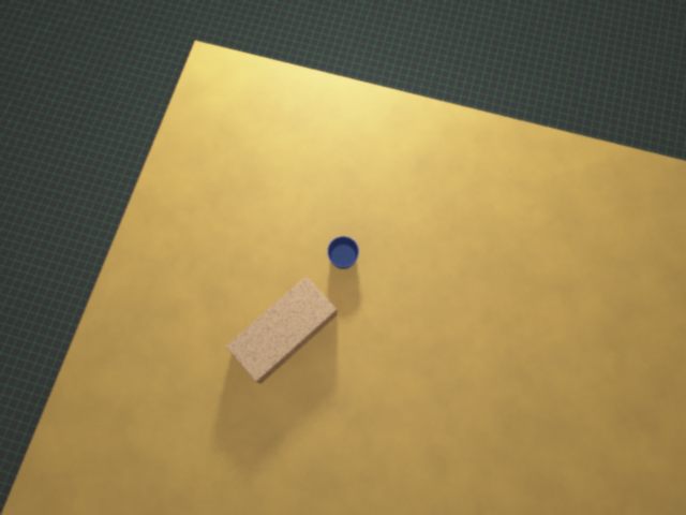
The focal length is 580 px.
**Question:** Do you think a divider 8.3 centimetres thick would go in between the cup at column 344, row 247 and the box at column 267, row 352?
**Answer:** No

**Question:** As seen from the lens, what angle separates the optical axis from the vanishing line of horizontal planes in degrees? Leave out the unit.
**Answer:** 74

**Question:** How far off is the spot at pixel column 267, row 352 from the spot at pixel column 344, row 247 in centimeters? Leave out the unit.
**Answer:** 19.2

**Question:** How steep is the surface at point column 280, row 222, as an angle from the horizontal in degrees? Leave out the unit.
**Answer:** 0

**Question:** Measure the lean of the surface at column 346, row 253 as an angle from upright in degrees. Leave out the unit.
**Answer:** 89

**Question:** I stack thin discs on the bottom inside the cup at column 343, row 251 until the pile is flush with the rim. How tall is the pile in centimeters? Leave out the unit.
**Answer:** 2.8

